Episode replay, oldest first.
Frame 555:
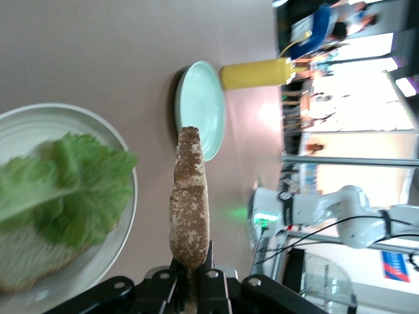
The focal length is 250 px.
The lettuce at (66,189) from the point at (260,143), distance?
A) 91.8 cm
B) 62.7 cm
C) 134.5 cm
A
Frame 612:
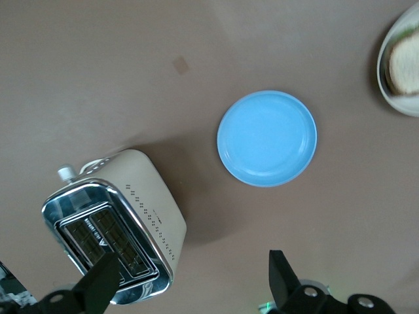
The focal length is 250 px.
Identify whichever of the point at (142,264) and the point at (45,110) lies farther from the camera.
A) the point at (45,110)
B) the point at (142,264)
A
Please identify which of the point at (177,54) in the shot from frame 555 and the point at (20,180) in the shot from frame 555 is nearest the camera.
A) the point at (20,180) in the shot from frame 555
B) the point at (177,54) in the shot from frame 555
A
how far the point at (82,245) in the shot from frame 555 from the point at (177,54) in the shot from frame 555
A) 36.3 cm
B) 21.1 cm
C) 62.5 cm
A
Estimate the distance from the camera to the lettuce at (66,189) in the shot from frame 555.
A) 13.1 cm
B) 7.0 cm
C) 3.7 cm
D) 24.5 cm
D
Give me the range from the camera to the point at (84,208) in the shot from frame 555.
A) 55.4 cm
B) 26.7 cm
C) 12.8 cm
B
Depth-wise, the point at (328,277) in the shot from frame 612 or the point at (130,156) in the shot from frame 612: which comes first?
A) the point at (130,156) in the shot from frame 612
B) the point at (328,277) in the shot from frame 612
A
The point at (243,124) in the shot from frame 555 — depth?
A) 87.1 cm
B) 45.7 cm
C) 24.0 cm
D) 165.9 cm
A
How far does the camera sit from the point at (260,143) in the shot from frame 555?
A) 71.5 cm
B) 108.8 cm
B
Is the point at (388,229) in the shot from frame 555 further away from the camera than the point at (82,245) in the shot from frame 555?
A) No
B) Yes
B
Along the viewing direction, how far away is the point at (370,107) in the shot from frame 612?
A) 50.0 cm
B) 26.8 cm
A
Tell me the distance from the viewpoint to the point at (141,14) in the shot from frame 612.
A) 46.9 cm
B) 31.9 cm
A
